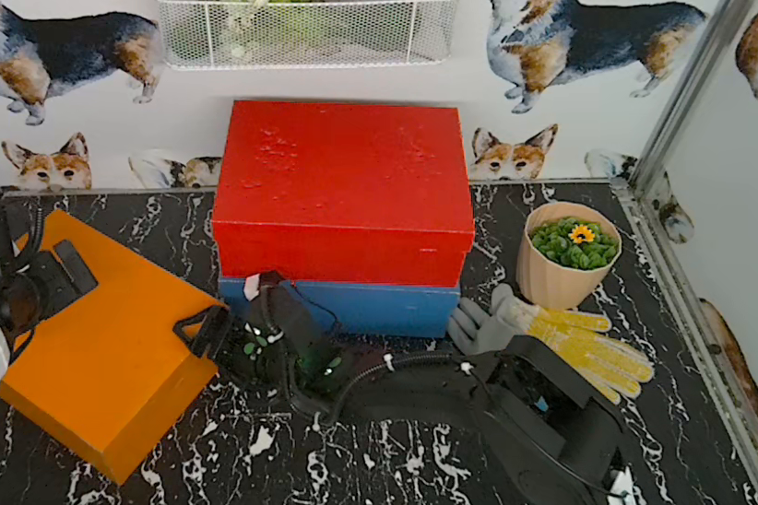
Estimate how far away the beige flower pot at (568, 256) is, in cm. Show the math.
Edges: (518, 249), (617, 264)
Real size ≈ 13.6 cm
Size in pixels = √((617 − 518)² + (264 − 249)²) = 100 px
Focal length ≈ 690 px
Depth = focal length × real size ÷ size in pixels = 690 × 13.6 ÷ 100 = 93.8 cm
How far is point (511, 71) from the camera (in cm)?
111.6
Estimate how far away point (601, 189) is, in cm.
124.9
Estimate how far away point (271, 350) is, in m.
0.74
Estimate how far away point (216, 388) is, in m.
0.99
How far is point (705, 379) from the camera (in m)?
1.01
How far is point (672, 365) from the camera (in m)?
1.01
